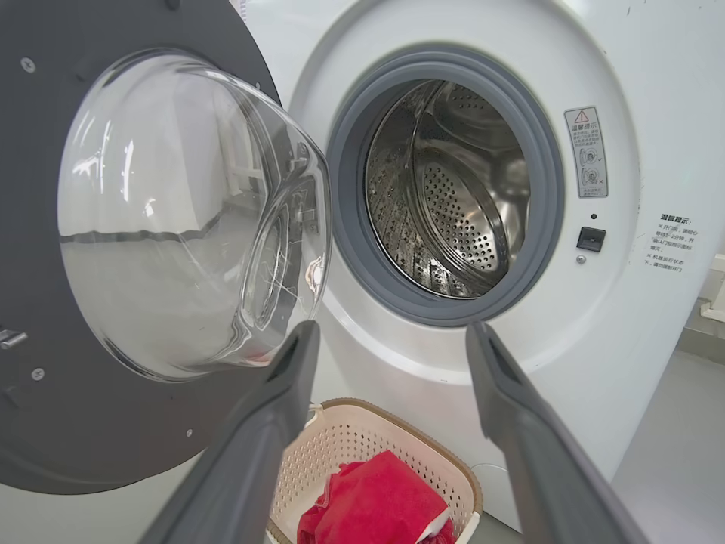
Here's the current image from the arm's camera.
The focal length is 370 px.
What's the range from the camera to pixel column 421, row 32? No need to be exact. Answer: 375 mm
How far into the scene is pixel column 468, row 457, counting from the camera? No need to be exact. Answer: 508 mm
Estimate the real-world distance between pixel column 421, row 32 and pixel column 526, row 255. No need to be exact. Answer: 257 mm
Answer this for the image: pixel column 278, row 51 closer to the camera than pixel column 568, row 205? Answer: No
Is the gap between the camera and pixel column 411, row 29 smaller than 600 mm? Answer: Yes
